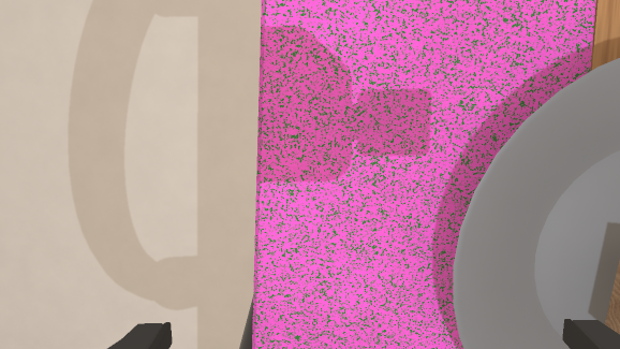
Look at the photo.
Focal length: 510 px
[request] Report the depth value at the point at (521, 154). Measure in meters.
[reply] roughly 0.218 m
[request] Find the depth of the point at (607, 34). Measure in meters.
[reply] roughly 0.224 m
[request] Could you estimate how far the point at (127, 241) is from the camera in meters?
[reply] roughly 1.140 m
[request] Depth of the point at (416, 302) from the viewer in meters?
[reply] roughly 0.254 m
